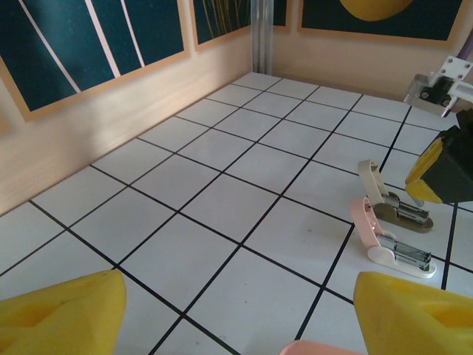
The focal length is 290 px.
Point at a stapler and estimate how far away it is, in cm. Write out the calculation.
Pixel: (389, 208)
Opposite edges: (358, 173), (422, 232)
Size in the image = √((422 - 358)² + (232 - 173)²) = 87 px
Actual size ≈ 10.3 cm
Distance from the camera = focal length · actual size / size in the image = 290 · 10.3 / 87 = 34.3 cm
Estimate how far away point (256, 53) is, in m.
0.784
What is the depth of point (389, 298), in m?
0.074
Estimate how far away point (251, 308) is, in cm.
28.2
